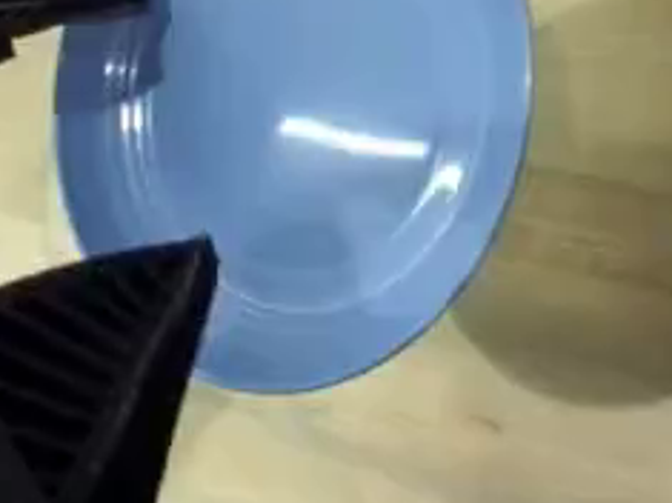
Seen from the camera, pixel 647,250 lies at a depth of 0.445 metres.
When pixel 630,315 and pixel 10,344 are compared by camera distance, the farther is pixel 630,315.
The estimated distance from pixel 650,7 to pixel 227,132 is 0.226 metres.
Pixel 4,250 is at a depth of 0.701 metres.
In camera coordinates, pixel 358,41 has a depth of 0.312 metres.
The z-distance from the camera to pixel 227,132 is 0.342 metres.
